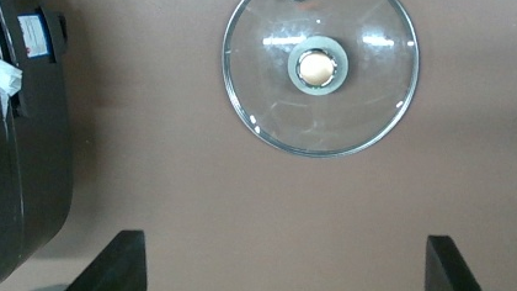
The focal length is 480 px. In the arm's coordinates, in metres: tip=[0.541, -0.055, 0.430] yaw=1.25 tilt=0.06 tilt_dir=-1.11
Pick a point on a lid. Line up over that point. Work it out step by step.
Lid: at (321, 51)
Where the gripper would land: (322, 90)
Gap right in the picture ≈ 0.000 m
Gap up in the picture ≈ 0.046 m
Picture right, in the arm's axes = (cos(yaw), sin(yaw)) = (cos(1.25), sin(1.25)) = (0.315, 0.949)
Picture up, in the arm's axes = (-sin(yaw), cos(yaw)) = (-0.949, 0.315)
Move = gap right × picture right + gap up × picture up = 0.000 × (0.315, 0.949) + 0.046 × (-0.949, 0.315) = (-0.044, 0.014) m
Target = tip + move = (0.541, -0.055) + (-0.044, 0.014) = (0.497, -0.041) m
Length of the move = √((-0.044)² + 0.014²) = 0.046 m
Lined up before moving (within 0.02 m)? 0.046 ≥ 0.02, so no
